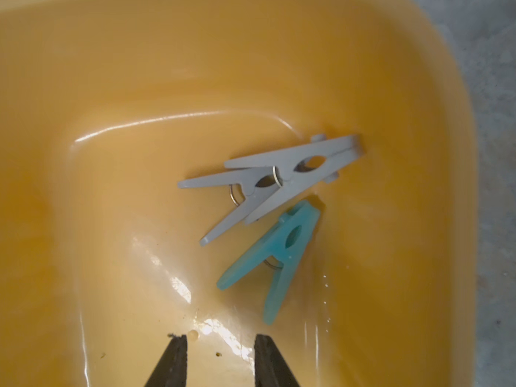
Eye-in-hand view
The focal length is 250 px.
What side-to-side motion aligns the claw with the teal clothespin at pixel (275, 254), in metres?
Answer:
Right by 0.025 meters.
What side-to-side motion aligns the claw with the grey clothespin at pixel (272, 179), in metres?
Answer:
Right by 0.022 meters.
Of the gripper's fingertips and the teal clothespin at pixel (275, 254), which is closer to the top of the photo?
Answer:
The teal clothespin at pixel (275, 254).
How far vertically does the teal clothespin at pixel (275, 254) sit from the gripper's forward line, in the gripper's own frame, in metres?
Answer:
Up by 0.015 meters.
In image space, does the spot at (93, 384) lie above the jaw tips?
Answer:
No.
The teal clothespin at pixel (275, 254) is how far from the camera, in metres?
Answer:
0.118 meters.
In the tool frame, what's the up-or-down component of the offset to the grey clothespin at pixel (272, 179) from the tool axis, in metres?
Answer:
Up by 0.047 meters.
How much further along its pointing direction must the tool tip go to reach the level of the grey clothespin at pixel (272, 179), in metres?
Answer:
0.043 meters.
